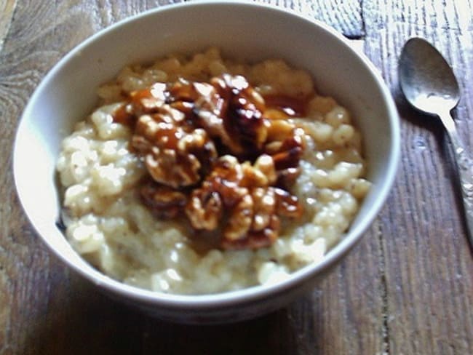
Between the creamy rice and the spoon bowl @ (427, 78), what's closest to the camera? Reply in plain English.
The creamy rice is nearer the lens.
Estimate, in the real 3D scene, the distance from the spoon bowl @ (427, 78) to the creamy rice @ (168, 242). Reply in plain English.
6.2 inches
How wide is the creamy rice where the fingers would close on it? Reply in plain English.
Looks like 4.3 inches.
